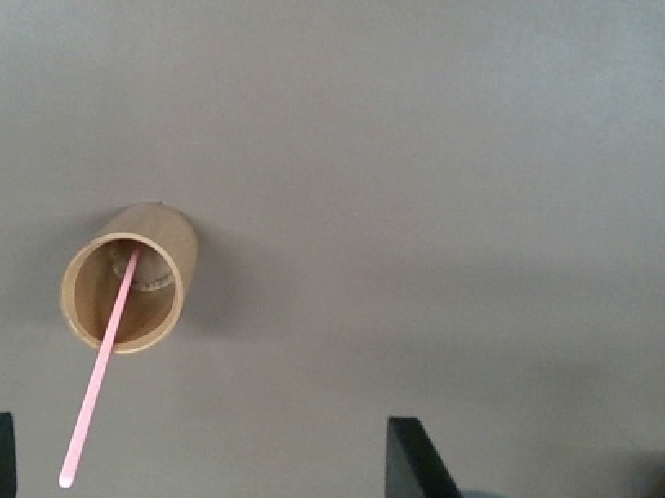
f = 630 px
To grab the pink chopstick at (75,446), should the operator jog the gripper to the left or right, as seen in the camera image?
left

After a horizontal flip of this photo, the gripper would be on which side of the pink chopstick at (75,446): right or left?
left

